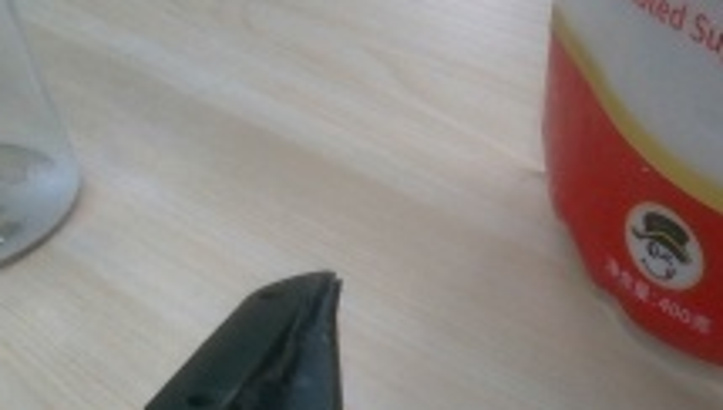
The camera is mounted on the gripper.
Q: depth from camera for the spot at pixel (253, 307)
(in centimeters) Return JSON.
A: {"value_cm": 8.9}
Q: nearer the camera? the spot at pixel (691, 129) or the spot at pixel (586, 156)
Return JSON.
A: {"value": "spot at pixel (691, 129)"}
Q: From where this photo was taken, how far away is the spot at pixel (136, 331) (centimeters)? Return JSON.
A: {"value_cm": 20.5}
